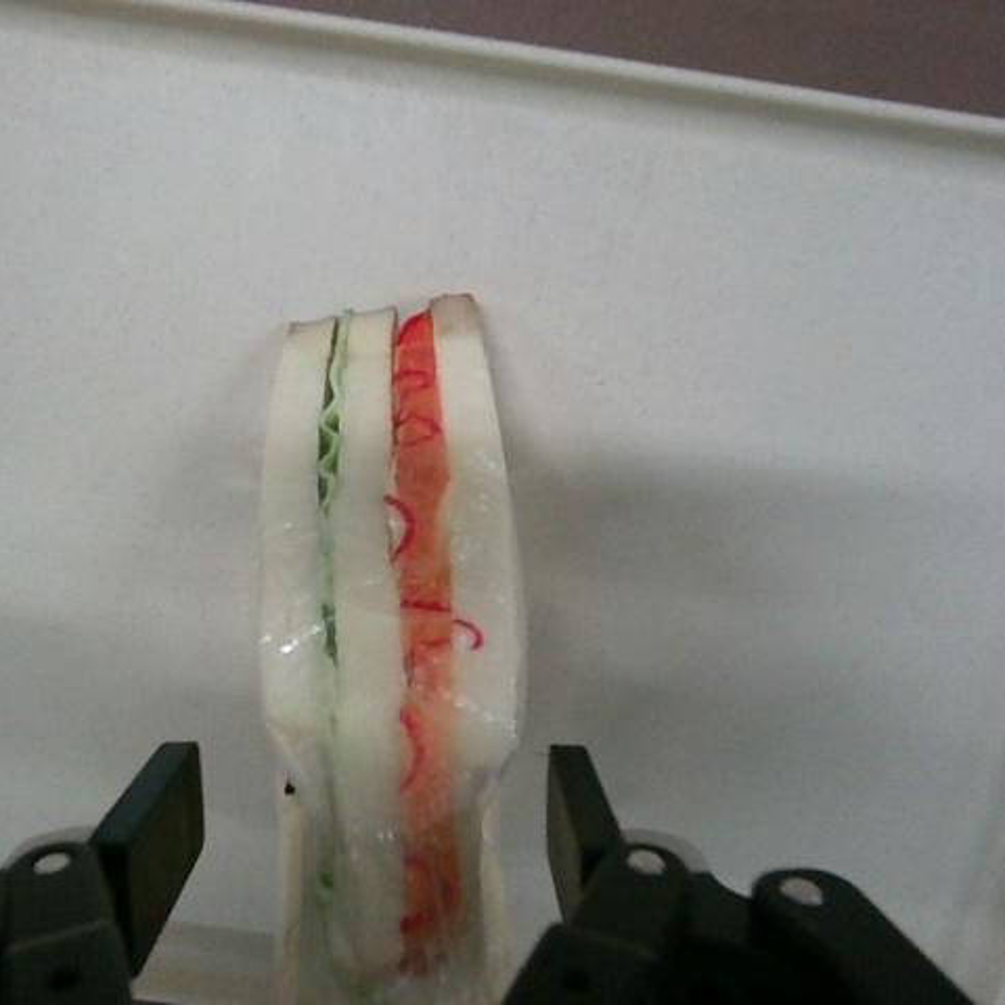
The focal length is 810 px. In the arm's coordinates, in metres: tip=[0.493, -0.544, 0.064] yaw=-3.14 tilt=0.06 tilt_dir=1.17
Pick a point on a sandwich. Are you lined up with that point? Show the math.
Sandwich: at (392, 629)
Spot straight below the gripper: (378, 773)
Error right in the image ~ 0.004 m
Error up in the image ~ 0.034 m
Image right, in the arm's axes = (cos(yaw), sin(yaw)) = (cos(-3.14), sin(-3.14)) = (-1.000, -0.002)
Image up, in the arm's axes = (-sin(yaw), cos(yaw)) = (0.002, -1.000)
Move = error right * image right + error up * image up = 0.004 * (-1.000, -0.002) + 0.034 * (0.002, -1.000) = (-0.004, -0.034) m
Goal = tip + move = (0.493, -0.544) + (-0.004, -0.034) = (0.489, -0.578) m
Distance to move = sqrt((-0.004)**2 + (-0.034)**2) = 0.034 m
Lined up (within 0.02 m)? 0.034 >= 0.02, so no
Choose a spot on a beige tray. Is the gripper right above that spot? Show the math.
Beige tray: at (15, 315)
Spot straight below the gripper: (378, 773)
Error right in the image ~ -0.094 m
Error up in the image ~ 0.091 m
Image right, in the arm's axes = (cos(yaw), sin(yaw)) = (cos(-3.14), sin(-3.14)) = (-1.000, -0.002)
Image up, in the arm's axes = (-sin(yaw), cos(yaw)) = (0.002, -1.000)
Move = error right * image right + error up * image up = -0.094 * (-1.000, -0.002) + 0.091 * (0.002, -1.000) = (0.094, -0.091) m
Goal = tip + move = (0.493, -0.544) + (0.094, -0.091) = (0.587, -0.635) m
Distance to move = sqrt(0.094**2 + (-0.091)**2) = 0.131 m
Lined up (within 0.02 m)? 0.131 >= 0.02, so no
